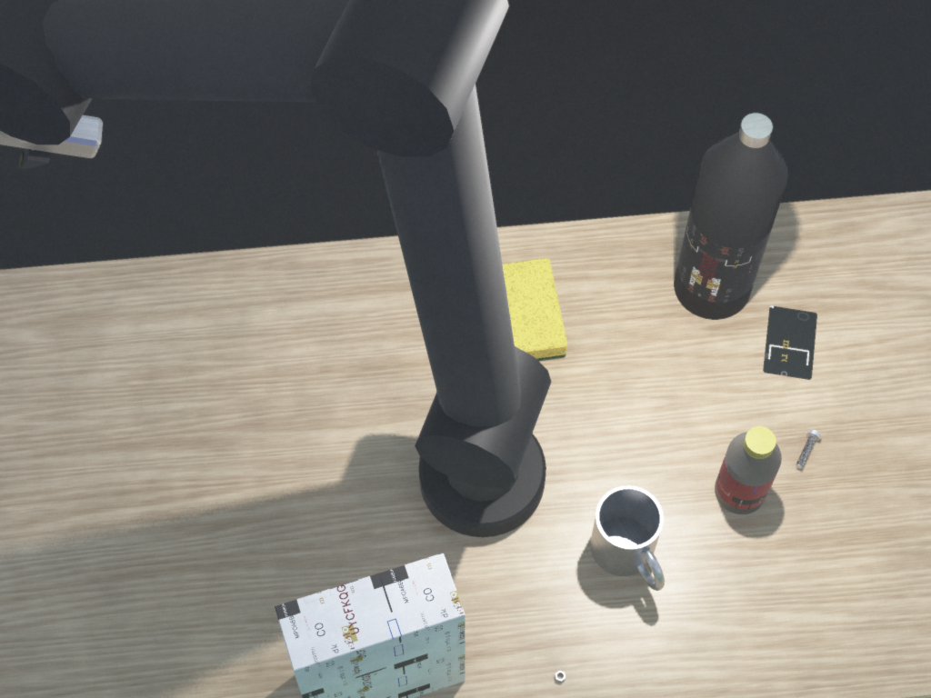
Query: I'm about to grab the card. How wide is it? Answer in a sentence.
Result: The span of the card from edge to edge is 5cm.
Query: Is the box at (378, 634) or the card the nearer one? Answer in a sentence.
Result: In the depth comparison of the box at (378, 634) and the card, the closer one is the box.
